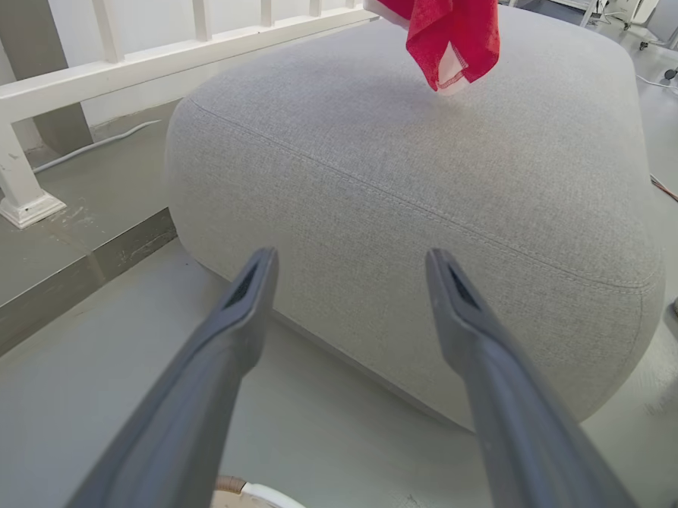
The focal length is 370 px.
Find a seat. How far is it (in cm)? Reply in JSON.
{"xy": [423, 183], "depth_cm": 32.9}
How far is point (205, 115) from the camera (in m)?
0.399
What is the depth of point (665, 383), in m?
0.595
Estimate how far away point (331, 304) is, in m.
0.399
